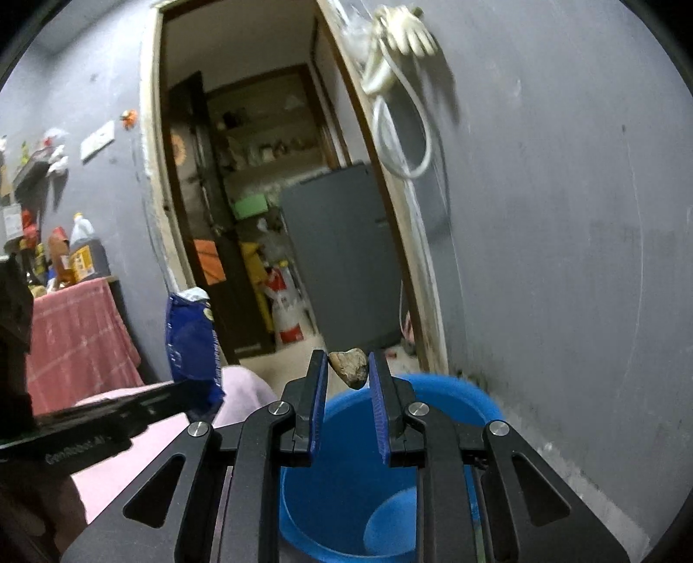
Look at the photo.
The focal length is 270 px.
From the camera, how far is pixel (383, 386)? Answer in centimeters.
Roughly 8.9 centimeters from the viewpoint.
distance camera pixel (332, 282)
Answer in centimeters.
112.9 centimeters, roughly.
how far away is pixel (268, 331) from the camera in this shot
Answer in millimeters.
Somewhere near 1650 millimeters.
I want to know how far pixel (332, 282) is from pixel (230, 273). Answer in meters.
My estimate is 0.718 meters.
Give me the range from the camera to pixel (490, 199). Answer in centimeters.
53.7 centimeters.
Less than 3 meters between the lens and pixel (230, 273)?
yes
